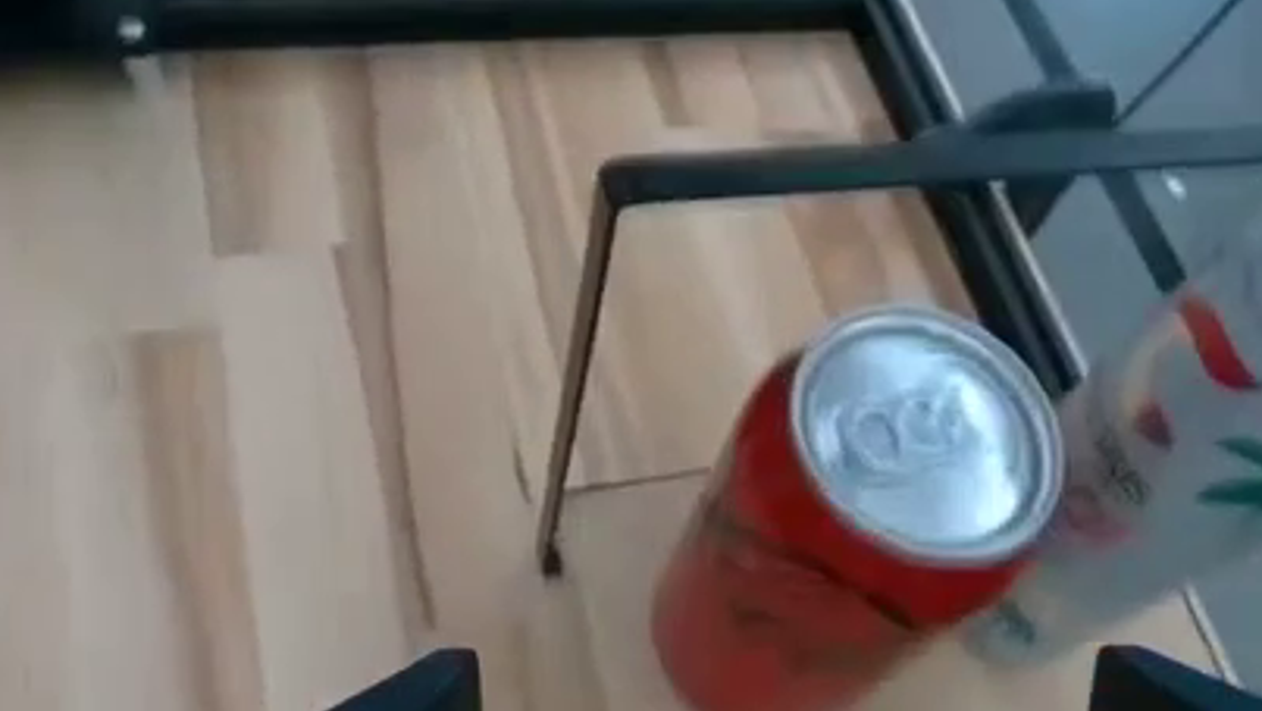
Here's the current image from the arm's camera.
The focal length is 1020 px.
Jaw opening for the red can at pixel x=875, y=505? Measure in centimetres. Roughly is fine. 6 cm.
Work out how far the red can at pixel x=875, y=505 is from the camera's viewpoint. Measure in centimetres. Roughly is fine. 18 cm.
